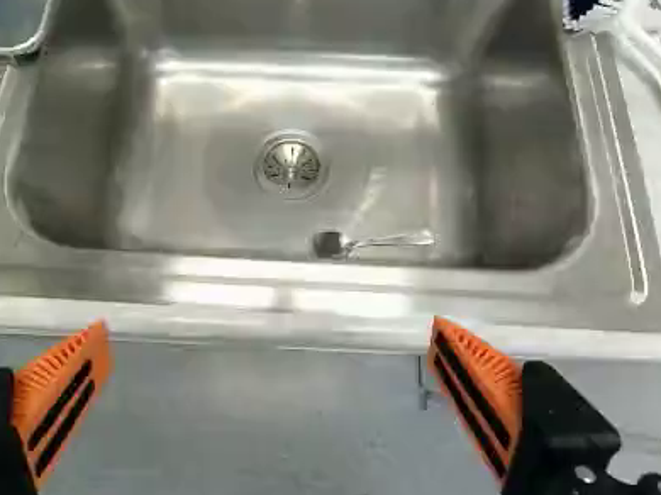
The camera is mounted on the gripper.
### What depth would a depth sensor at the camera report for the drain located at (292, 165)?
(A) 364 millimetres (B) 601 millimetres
B

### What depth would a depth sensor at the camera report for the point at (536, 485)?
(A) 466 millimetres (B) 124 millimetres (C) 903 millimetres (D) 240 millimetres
B

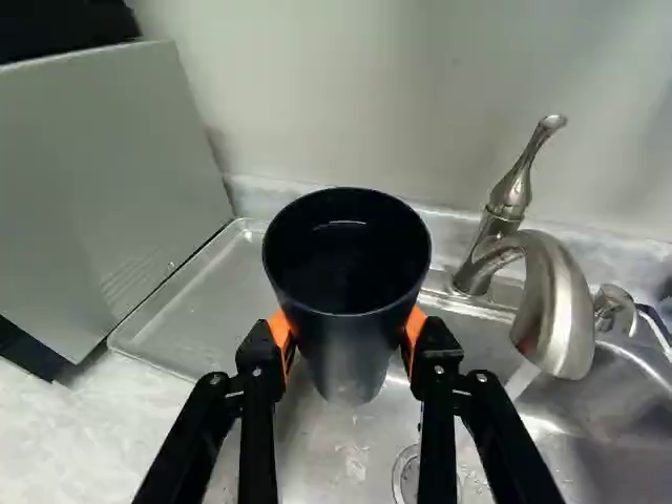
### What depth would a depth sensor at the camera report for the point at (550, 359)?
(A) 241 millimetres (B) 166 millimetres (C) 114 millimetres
B

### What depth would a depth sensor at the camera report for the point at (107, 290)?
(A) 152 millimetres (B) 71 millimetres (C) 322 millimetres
C

